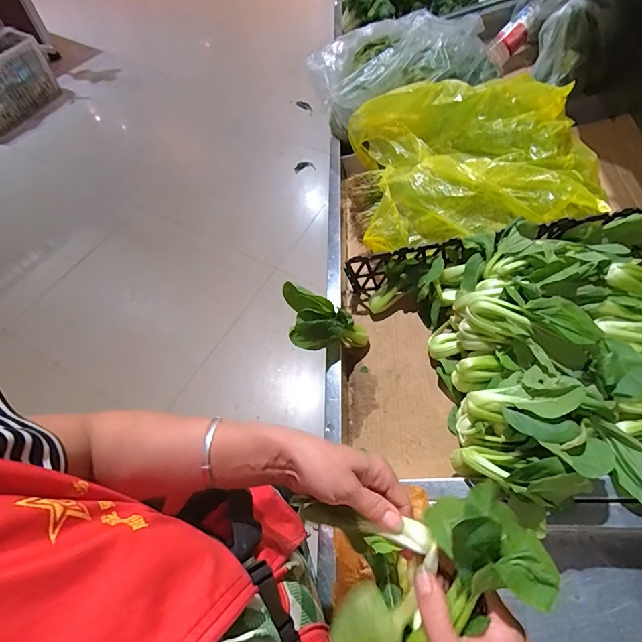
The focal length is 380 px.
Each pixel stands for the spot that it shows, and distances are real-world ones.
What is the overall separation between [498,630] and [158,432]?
0.300 meters

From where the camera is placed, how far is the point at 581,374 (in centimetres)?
48.1

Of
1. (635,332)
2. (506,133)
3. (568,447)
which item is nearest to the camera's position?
(568,447)

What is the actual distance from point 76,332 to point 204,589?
165.4 centimetres

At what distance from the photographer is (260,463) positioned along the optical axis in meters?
0.334

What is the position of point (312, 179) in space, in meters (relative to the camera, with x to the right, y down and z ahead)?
(-0.040, -0.683, 1.853)

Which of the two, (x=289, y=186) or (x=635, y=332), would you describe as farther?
(x=289, y=186)

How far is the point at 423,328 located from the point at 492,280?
14.1 centimetres

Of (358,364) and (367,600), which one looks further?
(358,364)

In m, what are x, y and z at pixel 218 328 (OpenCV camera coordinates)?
(-0.404, 0.030, 1.522)

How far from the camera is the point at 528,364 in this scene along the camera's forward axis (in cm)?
50.7

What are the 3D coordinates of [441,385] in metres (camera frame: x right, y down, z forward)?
(0.191, 0.103, 0.611)

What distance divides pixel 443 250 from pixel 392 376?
0.225 metres

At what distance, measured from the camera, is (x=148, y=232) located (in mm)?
1743

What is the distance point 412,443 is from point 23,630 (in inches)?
19.92

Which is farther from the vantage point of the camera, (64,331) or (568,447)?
(64,331)

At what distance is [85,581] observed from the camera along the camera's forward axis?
0.603ft

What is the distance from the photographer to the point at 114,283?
1.614 meters

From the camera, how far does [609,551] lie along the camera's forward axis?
466 mm

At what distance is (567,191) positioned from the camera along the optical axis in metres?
0.587

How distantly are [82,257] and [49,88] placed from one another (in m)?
1.221

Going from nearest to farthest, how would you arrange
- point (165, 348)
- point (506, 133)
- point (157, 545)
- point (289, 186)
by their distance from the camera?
point (157, 545) → point (506, 133) → point (165, 348) → point (289, 186)

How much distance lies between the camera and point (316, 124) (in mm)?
1926
